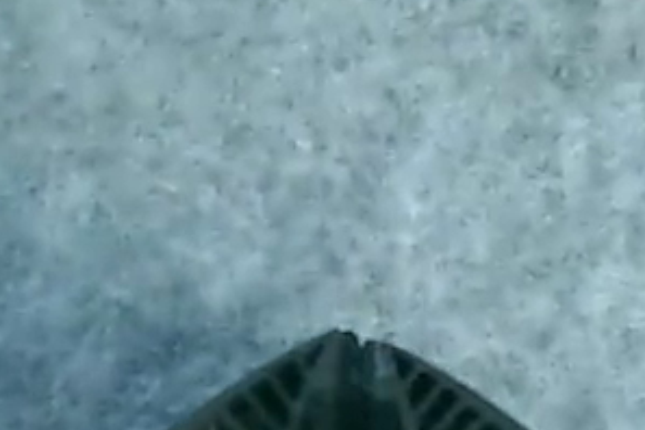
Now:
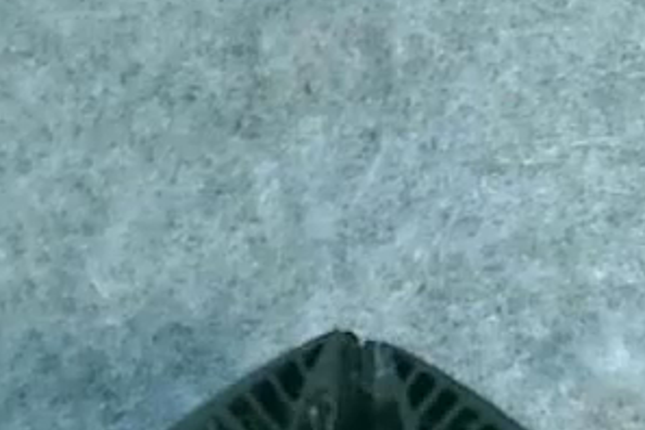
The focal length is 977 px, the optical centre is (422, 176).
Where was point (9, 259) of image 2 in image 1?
[309, 151]
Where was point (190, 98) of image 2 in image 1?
[510, 33]
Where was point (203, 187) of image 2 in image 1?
[507, 126]
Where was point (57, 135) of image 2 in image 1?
[375, 39]
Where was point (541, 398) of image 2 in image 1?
out of view
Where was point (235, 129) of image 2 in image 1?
[550, 75]
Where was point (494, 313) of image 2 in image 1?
out of view
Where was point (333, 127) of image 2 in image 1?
out of view
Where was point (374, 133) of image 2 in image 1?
out of view
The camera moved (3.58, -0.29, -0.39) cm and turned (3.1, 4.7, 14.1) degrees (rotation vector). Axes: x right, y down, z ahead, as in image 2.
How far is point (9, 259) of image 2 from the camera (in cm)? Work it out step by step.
Same point in image 1: (309, 151)
Lens distortion: small
With the camera's turn undone = (309, 151) rotated by (-3.1, -4.7, -14.1) degrees = (231, 242)
Disparity in x = 231 − 9 = 222 px
Pixels from centre = 231 − 422 = -191 px
Depth = (focal length × move right − pixels from centre × move ahead) / disparity = (977 × 3.58 − (-191) × (-0.39)) / 222 = (3497.66 − 74.49) / 222 = 3423.17 / 222 = 15.4 cm
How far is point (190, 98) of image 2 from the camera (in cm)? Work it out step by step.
Same point in image 1: (510, 33)
Lens distortion: small
With the camera's turn undone = (510, 33) rotated by (-3.1, -4.7, -14.1) degrees = (399, 79)
Disparity in x = 399 − 190 = 209 px
Pixels from centre = 399 − 422 = -23 px
Depth = (focal length × move right − pixels from centre × move ahead) / disparity = (977 × 3.58 − (-23) × (-0.39)) / 209 = (3497.66 − 8.97) / 209 = 3488.69 / 209 = 16.7 cm
